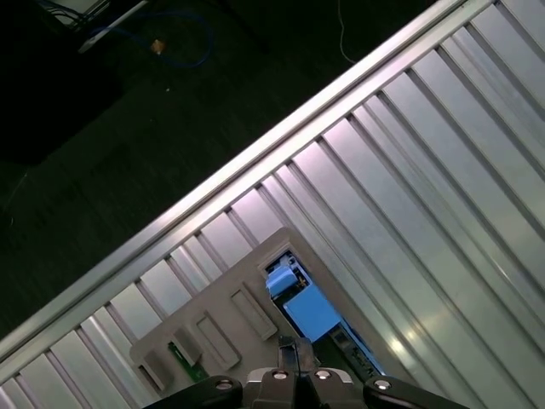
(1) Camera-to-spot at pixel (299, 158) range? I need it in cm. Leave out the unit.
Solution: 34.9
(2) distance camera the spot at pixel (16, 225)
I need it in cm. Leave out the unit.
Solution: 114.7
(3) Give me the range from the camera to the spot at pixel (446, 51). I need it in cm. Leave out the unit.
Solution: 34.8
(4) Taking the spot at pixel (303, 348) as the reference, how far behind it is the spot at pixel (131, 166) in depth? I need it in cm. Leave out the unit.
Solution: 99.9
(5) Does the spot at pixel (148, 158) fall at a range of less than 77 centimetres from the camera?
Solution: No
(6) What's the distance from my viewpoint to the spot at pixel (203, 46)? I need it in cm. Leave out the unit.
Solution: 117.1
